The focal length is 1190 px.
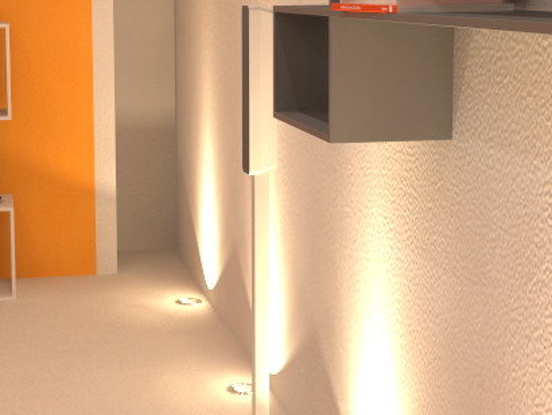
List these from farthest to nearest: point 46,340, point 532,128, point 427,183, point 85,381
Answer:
point 46,340
point 85,381
point 427,183
point 532,128

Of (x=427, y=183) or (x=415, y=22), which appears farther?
(x=427, y=183)

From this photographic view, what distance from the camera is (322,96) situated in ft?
9.32

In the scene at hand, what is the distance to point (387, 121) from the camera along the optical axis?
2.39 metres

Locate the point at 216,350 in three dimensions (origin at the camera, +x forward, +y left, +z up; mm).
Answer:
(4553, 229, -539)

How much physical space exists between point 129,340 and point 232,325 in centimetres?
41

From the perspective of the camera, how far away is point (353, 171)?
122 inches

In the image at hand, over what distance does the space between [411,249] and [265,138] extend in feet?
2.09

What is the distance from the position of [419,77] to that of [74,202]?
346cm

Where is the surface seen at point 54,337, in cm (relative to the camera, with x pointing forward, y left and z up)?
(469, 87, -51)

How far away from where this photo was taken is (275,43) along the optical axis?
9.15 feet

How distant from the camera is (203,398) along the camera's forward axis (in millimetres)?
4041

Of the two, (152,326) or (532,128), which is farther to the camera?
(152,326)

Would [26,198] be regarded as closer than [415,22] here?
No

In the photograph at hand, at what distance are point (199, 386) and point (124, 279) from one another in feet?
5.09

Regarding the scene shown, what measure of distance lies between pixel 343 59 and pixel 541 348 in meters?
0.66

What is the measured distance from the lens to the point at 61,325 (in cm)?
486

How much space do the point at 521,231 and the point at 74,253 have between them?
379 centimetres

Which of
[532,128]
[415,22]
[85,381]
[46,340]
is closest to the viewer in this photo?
[415,22]

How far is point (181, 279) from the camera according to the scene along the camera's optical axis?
18.5ft

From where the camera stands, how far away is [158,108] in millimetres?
6133

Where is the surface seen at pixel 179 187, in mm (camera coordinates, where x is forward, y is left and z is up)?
(5964, 482, 98)

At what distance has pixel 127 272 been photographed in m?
5.75
